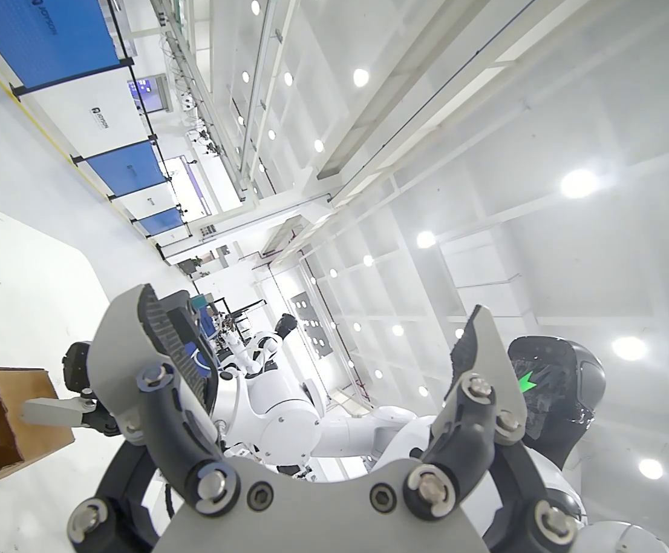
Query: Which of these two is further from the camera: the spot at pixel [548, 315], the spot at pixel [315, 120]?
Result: The spot at pixel [315, 120].
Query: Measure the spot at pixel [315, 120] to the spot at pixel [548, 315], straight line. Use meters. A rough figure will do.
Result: 4.9 m.
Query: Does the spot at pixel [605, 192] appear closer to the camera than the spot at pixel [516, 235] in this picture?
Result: Yes.
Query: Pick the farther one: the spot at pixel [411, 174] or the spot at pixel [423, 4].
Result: The spot at pixel [411, 174].
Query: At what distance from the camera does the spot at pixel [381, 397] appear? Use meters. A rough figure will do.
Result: 7.7 m.
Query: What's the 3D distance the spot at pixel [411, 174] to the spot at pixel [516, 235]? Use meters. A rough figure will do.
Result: 1.8 m.
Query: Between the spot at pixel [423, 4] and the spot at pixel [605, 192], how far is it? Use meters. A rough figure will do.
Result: 2.7 m.
